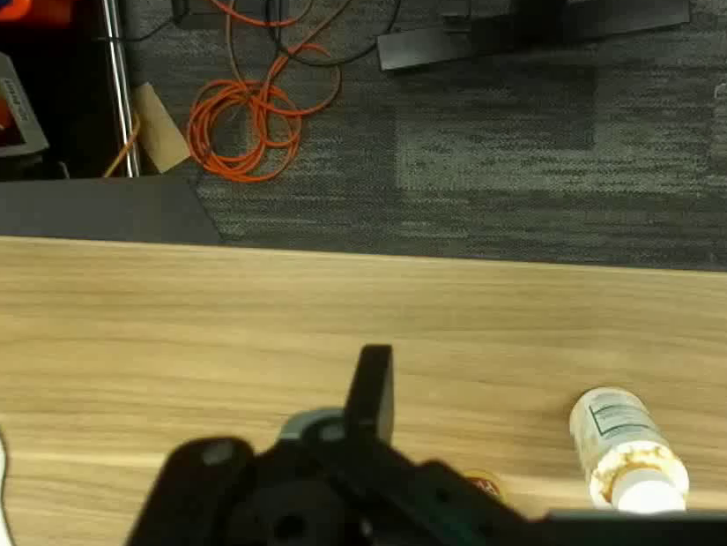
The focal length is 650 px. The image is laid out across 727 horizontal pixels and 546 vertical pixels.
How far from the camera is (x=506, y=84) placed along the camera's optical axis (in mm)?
1340

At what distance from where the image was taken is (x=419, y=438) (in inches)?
14.03

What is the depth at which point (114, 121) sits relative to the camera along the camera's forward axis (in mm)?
1415

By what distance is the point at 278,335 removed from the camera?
0.36 m

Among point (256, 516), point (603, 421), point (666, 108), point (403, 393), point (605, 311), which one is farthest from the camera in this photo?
point (666, 108)

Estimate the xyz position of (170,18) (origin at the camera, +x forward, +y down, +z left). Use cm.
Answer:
(146.6, -54.9, 40.9)

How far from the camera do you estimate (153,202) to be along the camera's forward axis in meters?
1.18

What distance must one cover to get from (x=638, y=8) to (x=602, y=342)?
110.0cm

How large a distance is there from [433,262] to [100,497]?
241 millimetres

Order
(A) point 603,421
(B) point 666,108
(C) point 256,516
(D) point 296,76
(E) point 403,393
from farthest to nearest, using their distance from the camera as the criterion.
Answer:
(D) point 296,76
(B) point 666,108
(E) point 403,393
(A) point 603,421
(C) point 256,516

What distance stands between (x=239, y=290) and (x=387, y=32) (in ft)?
3.75

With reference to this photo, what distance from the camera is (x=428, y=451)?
0.36 meters

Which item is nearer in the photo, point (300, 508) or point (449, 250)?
point (300, 508)

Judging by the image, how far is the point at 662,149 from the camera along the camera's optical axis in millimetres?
1290

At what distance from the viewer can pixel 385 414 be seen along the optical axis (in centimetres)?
13.3

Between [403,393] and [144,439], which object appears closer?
[403,393]

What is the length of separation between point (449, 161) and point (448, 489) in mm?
1340

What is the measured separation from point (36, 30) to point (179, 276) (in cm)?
118.3

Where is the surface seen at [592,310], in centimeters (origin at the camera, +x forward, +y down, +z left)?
(32.6, 1.9, -12.0)

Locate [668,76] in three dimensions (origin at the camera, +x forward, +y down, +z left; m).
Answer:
(1.265, -0.405, -0.625)

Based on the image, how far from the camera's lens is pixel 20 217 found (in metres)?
0.85

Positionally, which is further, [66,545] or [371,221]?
[371,221]

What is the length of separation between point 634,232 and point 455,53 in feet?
1.74
